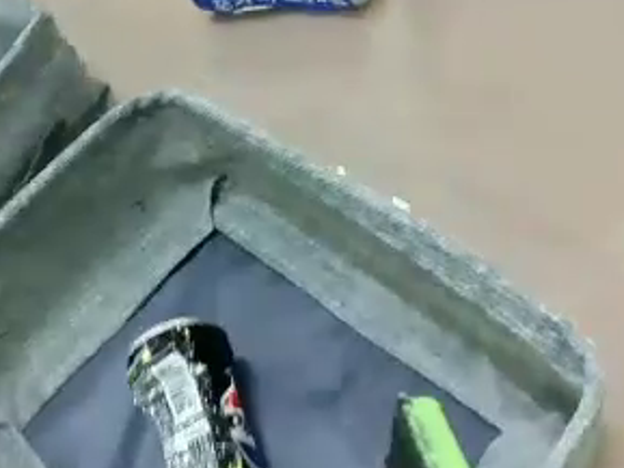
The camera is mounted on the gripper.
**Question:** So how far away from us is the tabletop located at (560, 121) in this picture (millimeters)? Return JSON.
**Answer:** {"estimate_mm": 416}

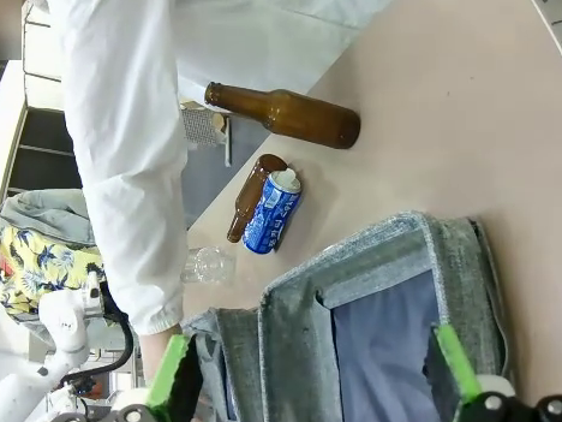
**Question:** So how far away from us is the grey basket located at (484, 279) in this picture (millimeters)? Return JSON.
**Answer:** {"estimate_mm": 300}

